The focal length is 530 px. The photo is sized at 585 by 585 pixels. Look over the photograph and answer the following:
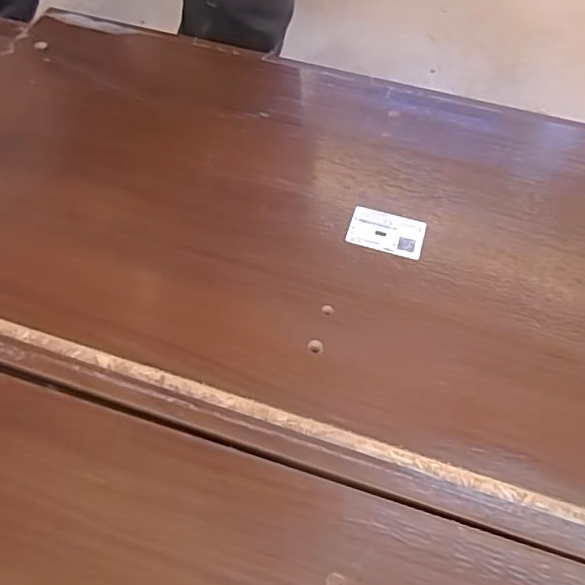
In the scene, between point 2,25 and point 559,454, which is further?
point 2,25

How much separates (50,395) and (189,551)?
0.440 feet

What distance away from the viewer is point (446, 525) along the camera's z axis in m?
0.317

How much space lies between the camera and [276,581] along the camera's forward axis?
0.986 ft

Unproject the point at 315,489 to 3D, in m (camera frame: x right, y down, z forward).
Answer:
(0.014, 0.120, 0.327)

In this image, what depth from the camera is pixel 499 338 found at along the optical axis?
393 mm

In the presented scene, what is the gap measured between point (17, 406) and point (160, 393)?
0.090 meters

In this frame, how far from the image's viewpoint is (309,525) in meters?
0.317

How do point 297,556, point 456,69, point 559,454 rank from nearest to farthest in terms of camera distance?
1. point 297,556
2. point 559,454
3. point 456,69

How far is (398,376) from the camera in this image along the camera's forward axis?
1.221 feet

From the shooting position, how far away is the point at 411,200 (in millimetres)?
459

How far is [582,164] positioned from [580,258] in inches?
4.66

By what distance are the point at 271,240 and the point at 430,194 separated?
14.4 centimetres

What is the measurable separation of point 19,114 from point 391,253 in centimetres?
38.5

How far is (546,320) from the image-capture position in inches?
15.74

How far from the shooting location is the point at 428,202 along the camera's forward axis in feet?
1.500

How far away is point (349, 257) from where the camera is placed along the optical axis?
1.393 feet

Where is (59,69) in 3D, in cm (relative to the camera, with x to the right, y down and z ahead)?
(-24.0, -22.9, 54.5)

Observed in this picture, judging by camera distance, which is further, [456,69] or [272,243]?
[456,69]

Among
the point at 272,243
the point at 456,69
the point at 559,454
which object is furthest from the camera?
the point at 456,69

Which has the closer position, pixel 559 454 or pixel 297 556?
pixel 297 556

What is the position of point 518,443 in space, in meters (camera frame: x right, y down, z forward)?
(0.145, 0.098, 0.345)

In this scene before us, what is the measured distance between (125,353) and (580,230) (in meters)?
0.376
